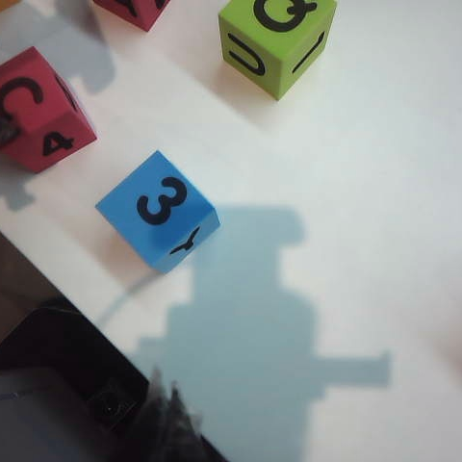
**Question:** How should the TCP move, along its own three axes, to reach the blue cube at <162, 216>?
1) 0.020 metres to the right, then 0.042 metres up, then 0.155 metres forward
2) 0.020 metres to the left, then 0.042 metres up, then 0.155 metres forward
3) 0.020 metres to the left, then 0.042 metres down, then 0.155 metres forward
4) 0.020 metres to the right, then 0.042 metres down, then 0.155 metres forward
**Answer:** 3

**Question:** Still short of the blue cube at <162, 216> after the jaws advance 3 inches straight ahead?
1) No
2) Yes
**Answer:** 2

